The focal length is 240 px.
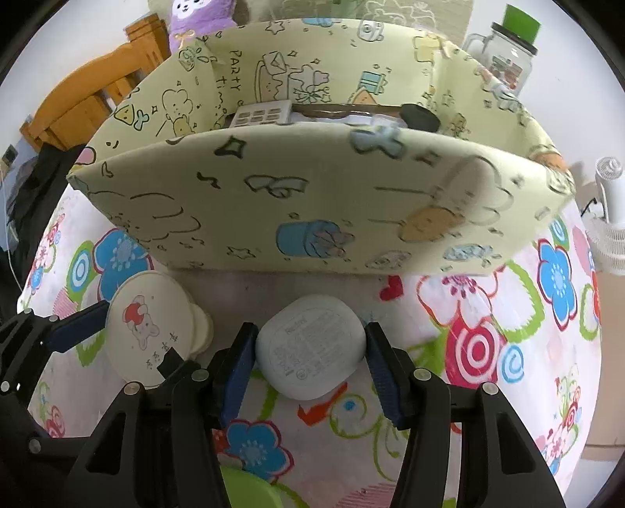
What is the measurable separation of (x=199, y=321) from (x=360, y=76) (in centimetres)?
20.2

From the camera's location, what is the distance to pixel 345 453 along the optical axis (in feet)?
0.335

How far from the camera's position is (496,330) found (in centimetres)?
12.1

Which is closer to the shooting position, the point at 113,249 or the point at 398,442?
the point at 398,442

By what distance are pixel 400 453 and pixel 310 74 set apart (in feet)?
0.854

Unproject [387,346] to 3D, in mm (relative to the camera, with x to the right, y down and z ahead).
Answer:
(32, 33, 93)

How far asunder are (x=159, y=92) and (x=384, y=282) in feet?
0.562

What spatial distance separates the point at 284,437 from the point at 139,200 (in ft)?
0.427

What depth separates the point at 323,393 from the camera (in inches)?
3.92

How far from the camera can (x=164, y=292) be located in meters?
0.123

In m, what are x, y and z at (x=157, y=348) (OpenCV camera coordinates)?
(-0.087, 0.046, 0.111)

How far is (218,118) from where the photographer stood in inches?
6.11

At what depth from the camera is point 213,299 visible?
13.4 centimetres

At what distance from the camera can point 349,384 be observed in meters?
0.117

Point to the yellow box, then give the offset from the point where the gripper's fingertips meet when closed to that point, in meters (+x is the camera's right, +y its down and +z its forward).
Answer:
[313,203], offset (0.000, -0.055, -0.062)

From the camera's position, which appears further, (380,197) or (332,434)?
(332,434)

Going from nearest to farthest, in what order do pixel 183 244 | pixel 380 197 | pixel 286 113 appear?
pixel 380 197, pixel 183 244, pixel 286 113

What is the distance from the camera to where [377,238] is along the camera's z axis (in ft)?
0.277
